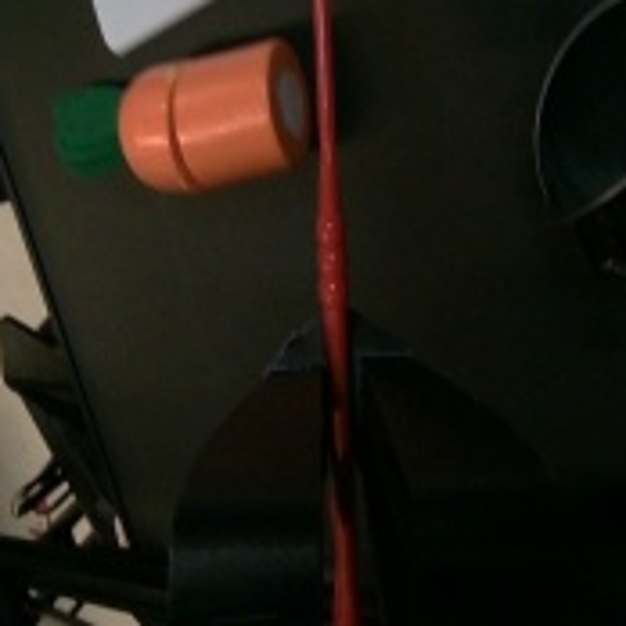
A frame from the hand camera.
Comparing how far pixel <203, 383> and the toy carrot at <210, 120> are from the camera, the nearer is the toy carrot at <210, 120>.
Between pixel <214, 142> and the toy carrot at <210, 120>, the distance is 0.6 centimetres.
Along the camera's viewing axis, pixel <397, 512> is 8.7 centimetres out.
